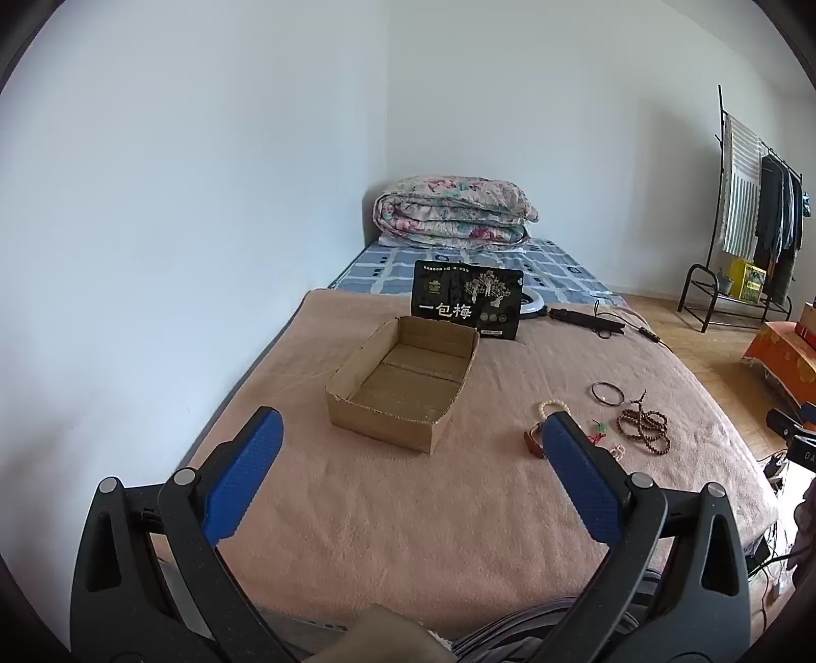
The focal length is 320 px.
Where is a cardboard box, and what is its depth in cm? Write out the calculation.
Position in the image: (395, 392)
Opposite edges: (349, 358), (458, 395)
Size in the image = √((458 − 349)² + (395 − 358)²) = 115 px
Real size ≈ 18.5 cm
Depth = focal length × real size / size in the image = 320 × 18.5 / 115 = 51.5 cm
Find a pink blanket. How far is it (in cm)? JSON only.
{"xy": [465, 535], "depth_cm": 28.5}
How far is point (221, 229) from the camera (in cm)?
43.1
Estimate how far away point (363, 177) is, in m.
1.276
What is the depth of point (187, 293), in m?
0.372
